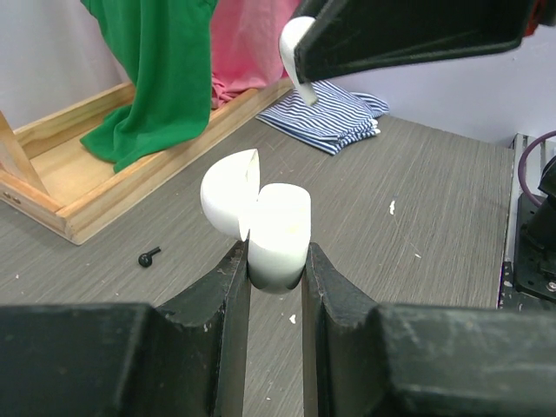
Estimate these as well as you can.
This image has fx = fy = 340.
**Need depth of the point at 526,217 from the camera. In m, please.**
About 0.475 m

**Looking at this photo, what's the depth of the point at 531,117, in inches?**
About 25.2 in

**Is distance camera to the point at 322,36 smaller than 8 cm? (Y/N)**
N

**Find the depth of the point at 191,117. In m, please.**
About 0.507 m

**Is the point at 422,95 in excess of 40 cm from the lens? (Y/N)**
Y

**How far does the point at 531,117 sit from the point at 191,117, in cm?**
About 62.6 cm

